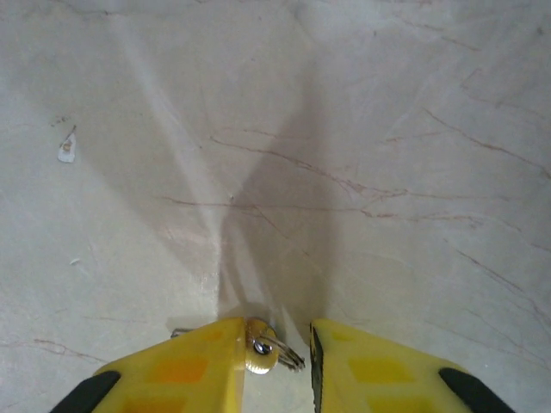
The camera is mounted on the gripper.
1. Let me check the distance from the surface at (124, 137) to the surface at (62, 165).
0.9 inches.
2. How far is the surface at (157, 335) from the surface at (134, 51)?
3.3 inches.
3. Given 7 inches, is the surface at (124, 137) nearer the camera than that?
Yes.
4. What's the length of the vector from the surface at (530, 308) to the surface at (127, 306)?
4.3 inches.
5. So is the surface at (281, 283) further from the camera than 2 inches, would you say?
Yes.
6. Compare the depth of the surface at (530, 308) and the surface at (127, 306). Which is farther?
The surface at (127, 306).
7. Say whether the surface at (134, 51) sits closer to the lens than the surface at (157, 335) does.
Yes.
